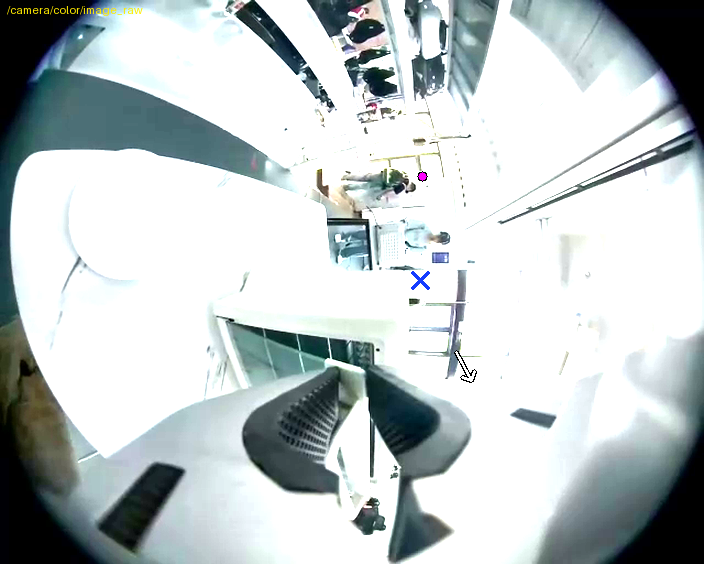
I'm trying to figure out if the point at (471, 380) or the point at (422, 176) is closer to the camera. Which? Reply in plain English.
From the camera's viewpoint, the closer of the point at (471, 380) and the point at (422, 176) is the point at (422, 176).

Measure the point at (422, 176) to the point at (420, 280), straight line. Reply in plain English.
The direct distance between the point at (422, 176) and the point at (420, 280) works out to 2.80 m.

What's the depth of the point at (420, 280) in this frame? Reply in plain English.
Along the camera's viewing axis, the point at (420, 280) is 4.54 m out.

